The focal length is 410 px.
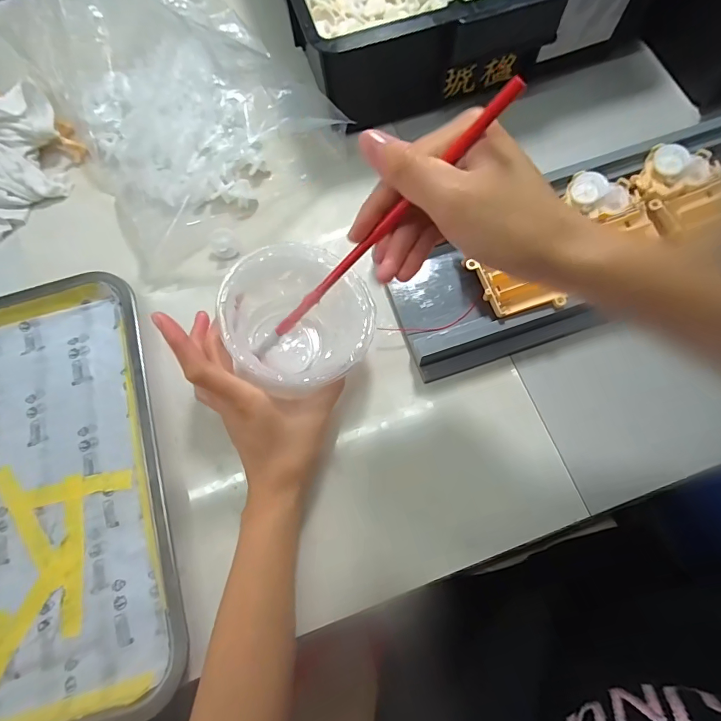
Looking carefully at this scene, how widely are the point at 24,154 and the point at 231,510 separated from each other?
412 millimetres

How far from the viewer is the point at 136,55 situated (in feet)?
1.303

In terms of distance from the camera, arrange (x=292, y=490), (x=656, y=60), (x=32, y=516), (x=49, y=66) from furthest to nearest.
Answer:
(x=656, y=60)
(x=49, y=66)
(x=32, y=516)
(x=292, y=490)

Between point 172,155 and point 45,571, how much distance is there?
1.266 ft

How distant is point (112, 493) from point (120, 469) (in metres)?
0.019

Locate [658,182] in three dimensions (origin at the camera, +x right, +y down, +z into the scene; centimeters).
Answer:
(25.3, -15.1, 35.0)

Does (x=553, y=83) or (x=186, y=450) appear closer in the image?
(x=186, y=450)

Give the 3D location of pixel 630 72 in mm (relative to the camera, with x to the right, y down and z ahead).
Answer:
(298, -318, 457)

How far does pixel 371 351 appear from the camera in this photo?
0.363 m

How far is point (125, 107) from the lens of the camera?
0.431m

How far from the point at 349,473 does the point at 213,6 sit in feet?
1.540

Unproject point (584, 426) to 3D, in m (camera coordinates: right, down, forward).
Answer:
(0.177, 0.052, 0.326)

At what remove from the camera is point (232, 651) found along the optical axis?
26.2cm

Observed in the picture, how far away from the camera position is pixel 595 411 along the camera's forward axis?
12.61 inches

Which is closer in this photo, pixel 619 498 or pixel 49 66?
pixel 619 498

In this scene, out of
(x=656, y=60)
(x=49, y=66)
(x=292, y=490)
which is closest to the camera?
(x=292, y=490)

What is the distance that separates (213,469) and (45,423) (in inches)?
6.02

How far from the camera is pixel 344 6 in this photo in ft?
1.441

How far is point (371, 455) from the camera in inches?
13.60

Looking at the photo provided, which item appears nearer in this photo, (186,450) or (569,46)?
(186,450)

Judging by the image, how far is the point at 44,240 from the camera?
0.420 meters

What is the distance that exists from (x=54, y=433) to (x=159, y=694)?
0.724ft

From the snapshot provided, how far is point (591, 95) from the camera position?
0.478 m
